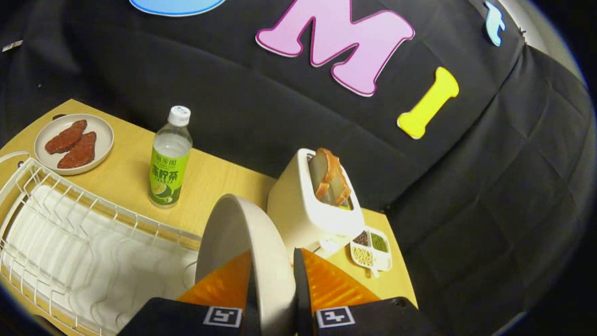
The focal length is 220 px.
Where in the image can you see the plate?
[242, 236]

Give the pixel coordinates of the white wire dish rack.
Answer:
(68, 236)

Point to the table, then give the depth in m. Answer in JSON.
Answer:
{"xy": [135, 169], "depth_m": 0.354}

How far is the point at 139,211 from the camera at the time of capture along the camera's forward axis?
299mm

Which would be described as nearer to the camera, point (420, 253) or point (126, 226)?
point (126, 226)

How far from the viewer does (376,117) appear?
0.615 meters

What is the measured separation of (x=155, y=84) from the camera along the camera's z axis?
428mm

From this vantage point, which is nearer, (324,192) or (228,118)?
(324,192)

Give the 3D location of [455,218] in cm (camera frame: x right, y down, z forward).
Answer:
(72.4, 26.5, 79.8)

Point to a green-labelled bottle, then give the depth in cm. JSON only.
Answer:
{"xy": [170, 159], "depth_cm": 26.8}

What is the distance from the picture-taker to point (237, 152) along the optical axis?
0.614 metres

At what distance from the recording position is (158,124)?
1.660 ft

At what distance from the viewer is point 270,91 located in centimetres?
50.6

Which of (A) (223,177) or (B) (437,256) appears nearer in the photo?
(A) (223,177)

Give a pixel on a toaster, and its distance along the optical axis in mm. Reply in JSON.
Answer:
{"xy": [310, 203], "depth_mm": 317}

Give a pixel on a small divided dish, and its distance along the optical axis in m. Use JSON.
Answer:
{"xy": [372, 248], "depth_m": 0.499}

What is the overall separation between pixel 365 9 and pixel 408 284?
0.822 meters

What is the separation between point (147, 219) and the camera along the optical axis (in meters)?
0.235

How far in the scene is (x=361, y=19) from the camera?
40.2cm

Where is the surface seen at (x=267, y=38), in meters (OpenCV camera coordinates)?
(-0.064, -0.335, 0.411)

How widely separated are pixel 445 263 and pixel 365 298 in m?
1.064

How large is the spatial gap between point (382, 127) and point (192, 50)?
1.924 ft

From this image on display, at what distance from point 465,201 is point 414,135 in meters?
0.472
